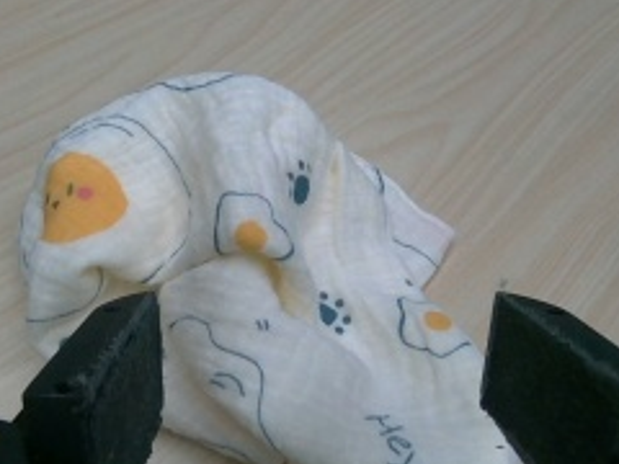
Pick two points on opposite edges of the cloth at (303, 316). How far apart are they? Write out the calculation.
True size ≈ 17.3 cm
Edge pixels: (55, 145), (511, 460)
Apparent size = √((511 − 55)² + (460 − 145)²) = 554 px
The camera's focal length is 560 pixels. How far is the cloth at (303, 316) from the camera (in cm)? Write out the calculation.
Depth = focal length × true size / apparent size = 560 × 17.3 / 554 = 17.5 cm
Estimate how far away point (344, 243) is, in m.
0.210
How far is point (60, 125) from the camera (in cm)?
25.1
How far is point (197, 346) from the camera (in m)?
0.160
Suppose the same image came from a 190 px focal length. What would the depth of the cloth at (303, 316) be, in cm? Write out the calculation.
Depth = focal length × true size / apparent size = 190 × 17.3 / 554 = 5.9 cm
